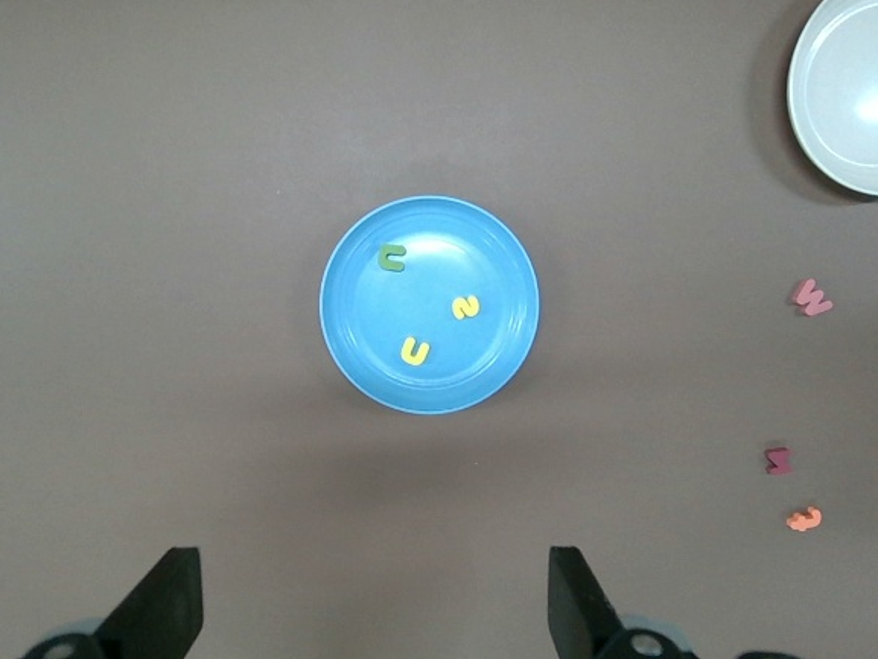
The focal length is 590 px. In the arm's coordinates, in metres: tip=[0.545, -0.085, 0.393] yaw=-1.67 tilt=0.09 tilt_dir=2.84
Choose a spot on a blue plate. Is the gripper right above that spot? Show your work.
Blue plate: at (428, 283)
Going straight down, the gripper lands at: (410, 331)
Gap right in the image ≈ 0.018 m
Gap up in the image ≈ 0.044 m
Image right, in the arm's axes = (cos(yaw), sin(yaw)) = (cos(-1.67), sin(-1.67)) = (-0.099, -0.995)
Image up, in the arm's axes = (-sin(yaw), cos(yaw)) = (0.995, -0.099)
Move = gap right × image right + gap up × image up = 0.018 × (-0.099, -0.995) + 0.044 × (0.995, -0.099) = (0.042, -0.022) m
Goal = tip + move = (0.545, -0.085) + (0.042, -0.022) = (0.587, -0.107) m
Length of the move = √(0.042² + (-0.022)²) = 0.047 m
Lined up (within 0.02 m)? 0.047 ≥ 0.02, so no
